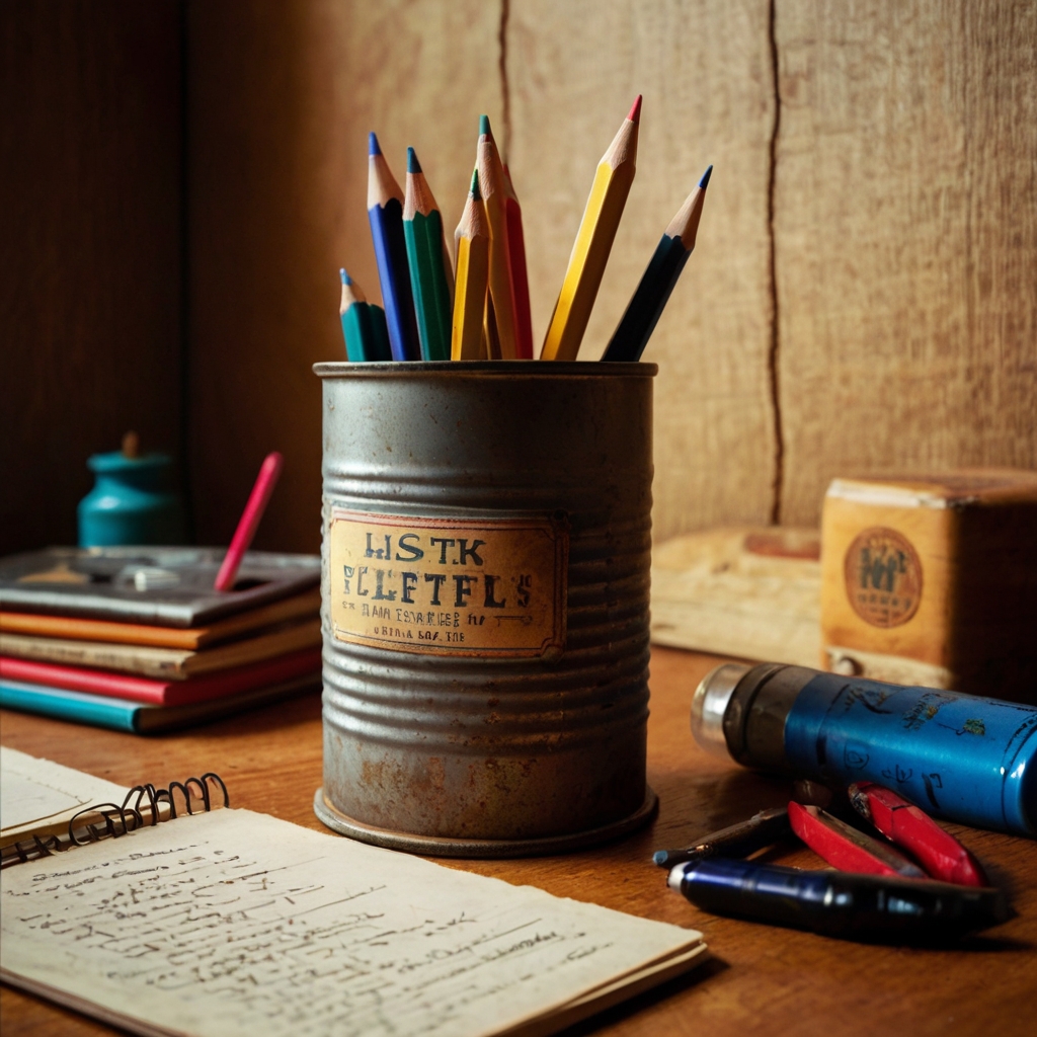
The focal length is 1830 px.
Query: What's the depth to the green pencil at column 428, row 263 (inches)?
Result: 17 in.
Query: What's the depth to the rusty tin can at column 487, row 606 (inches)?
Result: 16 in.
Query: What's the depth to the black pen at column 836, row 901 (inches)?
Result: 15 in.
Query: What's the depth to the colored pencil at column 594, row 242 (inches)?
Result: 17 in.
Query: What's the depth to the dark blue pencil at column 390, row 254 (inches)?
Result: 17 in.
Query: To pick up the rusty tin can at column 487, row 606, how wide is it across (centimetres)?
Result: 7 cm.
